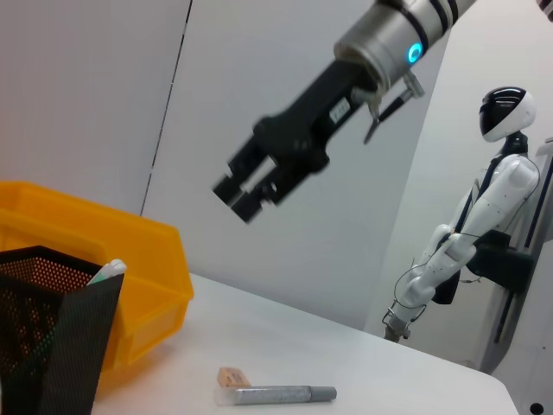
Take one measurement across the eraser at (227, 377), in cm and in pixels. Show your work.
Physical size ≈ 2.7 cm
Opposite edges: (217, 377), (245, 377)
Size in the image = 245 - 217 = 28 px
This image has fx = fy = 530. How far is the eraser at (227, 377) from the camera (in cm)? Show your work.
Depth = focal length · physical size / size in the image = 530 · 2.7 / 28 = 51.1 cm
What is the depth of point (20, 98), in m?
0.56
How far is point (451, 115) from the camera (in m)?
2.34
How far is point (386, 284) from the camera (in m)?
2.45
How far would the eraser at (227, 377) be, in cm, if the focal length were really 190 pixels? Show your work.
Depth = focal length · physical size / size in the image = 190 · 2.7 / 28 = 18.3 cm
